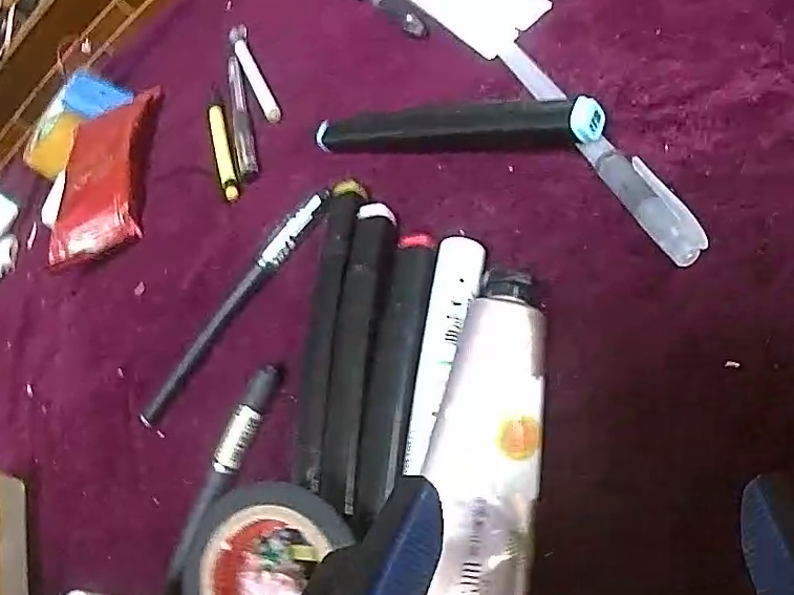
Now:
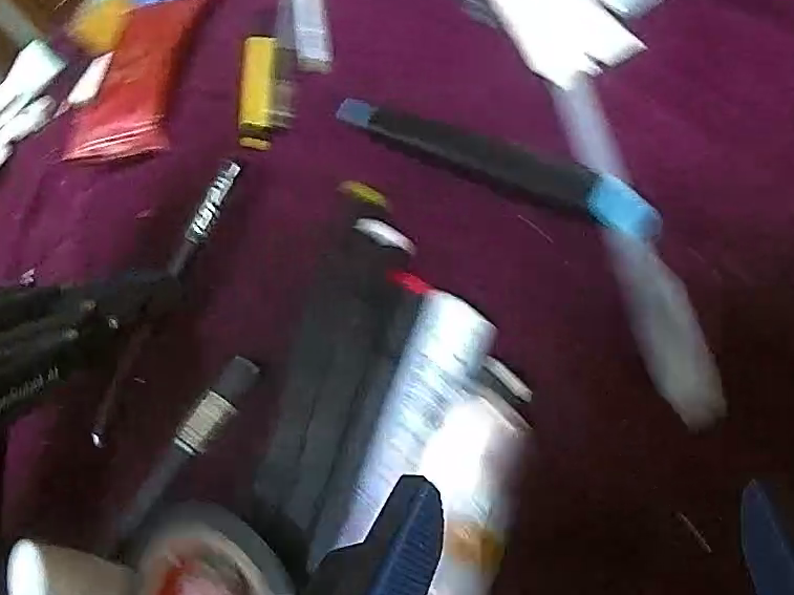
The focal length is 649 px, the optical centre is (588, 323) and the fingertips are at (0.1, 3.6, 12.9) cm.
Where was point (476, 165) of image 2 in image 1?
[441, 132]
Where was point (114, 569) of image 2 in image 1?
out of view
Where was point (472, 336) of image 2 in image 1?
[474, 262]
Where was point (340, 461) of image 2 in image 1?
[369, 410]
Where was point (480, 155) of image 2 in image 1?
[443, 123]
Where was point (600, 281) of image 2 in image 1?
[579, 188]
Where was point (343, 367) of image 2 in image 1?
[360, 329]
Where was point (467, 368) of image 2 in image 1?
[476, 287]
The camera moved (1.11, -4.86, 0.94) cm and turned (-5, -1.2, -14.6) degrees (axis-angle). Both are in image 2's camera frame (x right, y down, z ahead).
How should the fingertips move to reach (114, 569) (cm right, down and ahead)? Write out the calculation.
Same point in image 1: out of view, so can't triangulate
Depth by eye ~ 19.3 cm
Right of the camera ~ -18.9 cm
Down from the camera ~ 9.8 cm
Offset = (right, down, depth) - fingertips = (-18.9, 9.8, 19.3) - (0.1, 3.6, 12.9) = (-19.0, 6.2, 6.4) cm
Between the fingers? no
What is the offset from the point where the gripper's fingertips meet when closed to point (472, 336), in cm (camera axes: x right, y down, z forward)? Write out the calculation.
Same point in image 1: (474, 262)
Lens distortion: small
Corrected for the turn = (474, 262) rotated by (5, 1.2, 14.6) degrees = (513, 180)
Parallax in y = 180 - 336 = -156 px
Pixels from centre = 180 - 323 = -143 px
Depth = (focal length * move down - pixels from centre * move ahead) / parallax = (649 * (-4.86) - (-143) * 0.94) / (-156) = (-3154.14 - (-134.42)) / (-156) = -3019.72 / (-156) = 19.4 cm
Right of the camera = (x - centre x) * depth / focal length = (472 - 588) * 19.4 / 649 = -3.5 cm
Down from the camera = (y - centre y) * depth / focal length = (336 - 323) * 19.4 / 649 = 0.4 cm
Offset = (right, down, depth) - fingertips = (-3.5, 0.4, 19.4) - (0.1, 3.6, 12.9) = (-3.6, -3.2, 6.5) cm
Between the fingers? no
